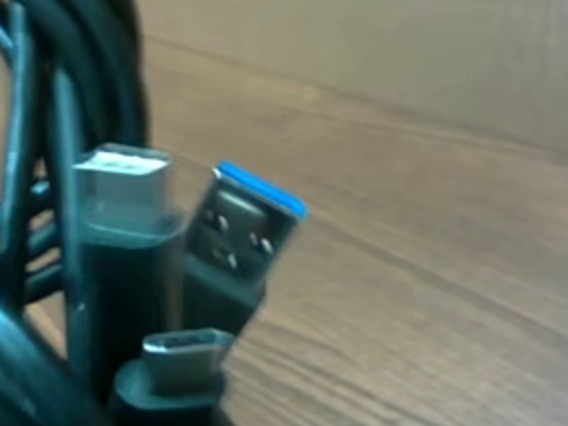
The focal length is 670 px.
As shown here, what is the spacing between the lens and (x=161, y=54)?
892 mm

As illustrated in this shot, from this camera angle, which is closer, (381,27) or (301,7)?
(381,27)

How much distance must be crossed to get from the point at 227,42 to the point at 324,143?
9.31 inches

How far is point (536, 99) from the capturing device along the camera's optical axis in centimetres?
57.1

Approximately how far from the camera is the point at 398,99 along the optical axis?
673 mm

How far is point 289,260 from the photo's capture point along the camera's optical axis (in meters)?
0.541

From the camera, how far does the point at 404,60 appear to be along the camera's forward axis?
640 mm

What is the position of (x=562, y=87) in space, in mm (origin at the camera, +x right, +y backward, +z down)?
(205, -550, -96)

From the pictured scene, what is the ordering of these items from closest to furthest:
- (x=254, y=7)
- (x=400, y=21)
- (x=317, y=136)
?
(x=400, y=21)
(x=317, y=136)
(x=254, y=7)

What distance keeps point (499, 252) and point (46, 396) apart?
0.473 meters

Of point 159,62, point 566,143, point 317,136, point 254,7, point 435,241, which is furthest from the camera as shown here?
point 159,62

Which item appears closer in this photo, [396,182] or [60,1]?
[60,1]

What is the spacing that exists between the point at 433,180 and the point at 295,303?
0.170 metres

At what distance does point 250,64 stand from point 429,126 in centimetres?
25.1

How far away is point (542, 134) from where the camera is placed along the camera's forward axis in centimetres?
58.6

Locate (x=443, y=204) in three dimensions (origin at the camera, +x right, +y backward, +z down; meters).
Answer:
(0.121, -0.562, -0.007)

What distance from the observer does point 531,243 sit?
1.692 feet

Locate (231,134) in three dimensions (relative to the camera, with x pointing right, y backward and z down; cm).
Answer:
(-5.7, -70.3, -8.2)

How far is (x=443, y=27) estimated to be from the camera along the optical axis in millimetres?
593

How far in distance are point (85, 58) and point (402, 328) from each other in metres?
0.393

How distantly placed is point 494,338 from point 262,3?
17.29 inches

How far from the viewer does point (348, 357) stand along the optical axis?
0.462 metres

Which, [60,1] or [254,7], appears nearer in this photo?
[60,1]
